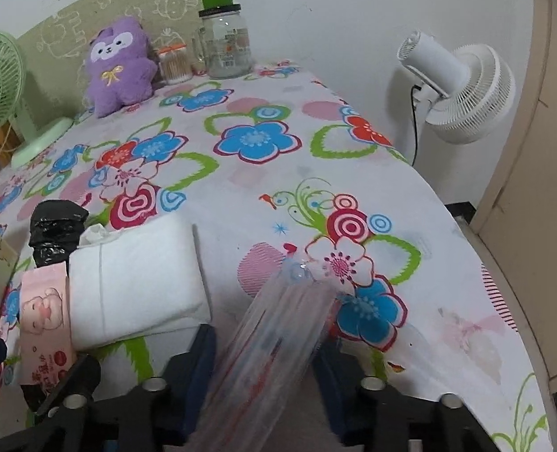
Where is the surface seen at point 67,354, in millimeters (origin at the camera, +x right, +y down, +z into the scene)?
(-115, 66, 103)

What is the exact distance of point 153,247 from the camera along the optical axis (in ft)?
0.455

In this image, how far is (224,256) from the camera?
15.9 cm

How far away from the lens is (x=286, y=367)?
10.6 cm

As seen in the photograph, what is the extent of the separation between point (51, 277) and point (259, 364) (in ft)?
0.441

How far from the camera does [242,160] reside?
230 millimetres

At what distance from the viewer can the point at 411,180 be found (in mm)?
201

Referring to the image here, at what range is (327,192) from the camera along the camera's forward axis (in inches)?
7.58

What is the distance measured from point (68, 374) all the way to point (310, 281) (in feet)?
0.425

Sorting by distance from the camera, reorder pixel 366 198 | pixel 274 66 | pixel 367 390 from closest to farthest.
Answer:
pixel 367 390
pixel 366 198
pixel 274 66

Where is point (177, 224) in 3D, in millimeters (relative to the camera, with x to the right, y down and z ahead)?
(-58, -2, 151)

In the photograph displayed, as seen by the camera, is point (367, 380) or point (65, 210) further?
point (65, 210)

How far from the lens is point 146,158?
0.839ft

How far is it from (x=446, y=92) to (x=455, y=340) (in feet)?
1.967

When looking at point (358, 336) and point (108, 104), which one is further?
point (108, 104)

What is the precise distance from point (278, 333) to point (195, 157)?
0.185m

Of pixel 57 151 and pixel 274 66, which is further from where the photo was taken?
pixel 274 66

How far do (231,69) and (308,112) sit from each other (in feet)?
0.726

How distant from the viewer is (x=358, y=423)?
0.060 meters

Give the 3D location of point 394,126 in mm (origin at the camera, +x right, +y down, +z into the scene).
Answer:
(352, -311, 741)

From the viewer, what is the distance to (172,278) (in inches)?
5.10

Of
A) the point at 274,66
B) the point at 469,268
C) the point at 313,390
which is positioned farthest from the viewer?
the point at 274,66
